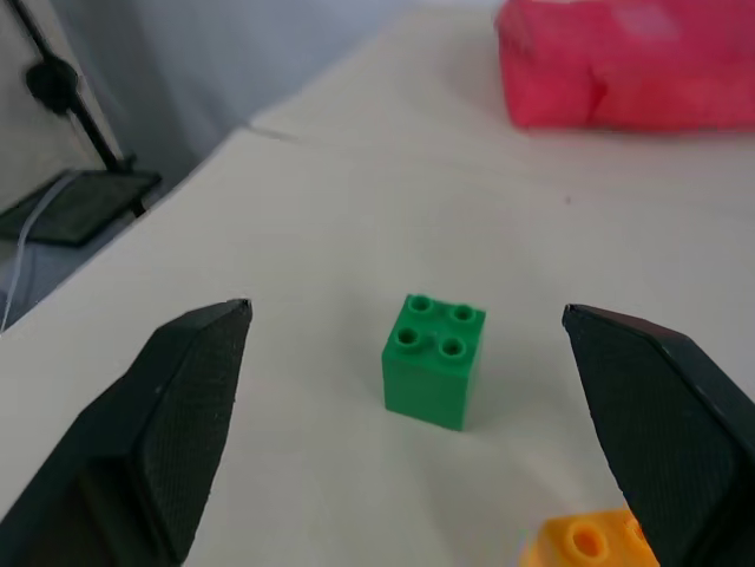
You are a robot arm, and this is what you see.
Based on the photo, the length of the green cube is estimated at 1.7 inches.
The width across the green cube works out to 1.2 inches.
